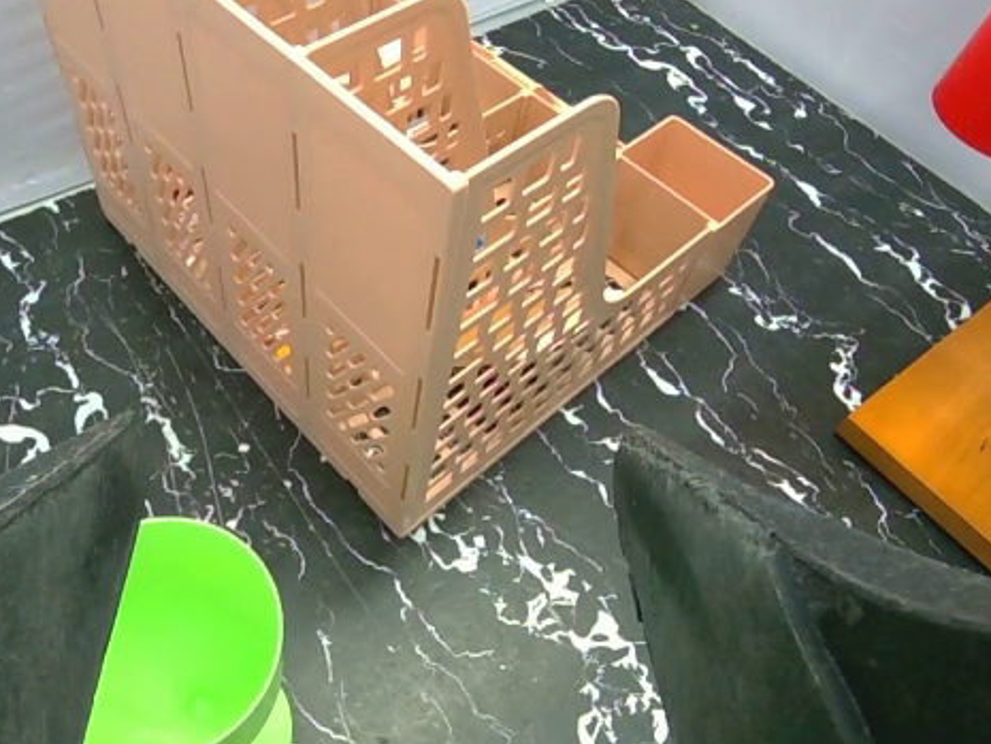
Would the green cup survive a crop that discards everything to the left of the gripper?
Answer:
no
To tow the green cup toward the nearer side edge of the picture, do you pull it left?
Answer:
yes
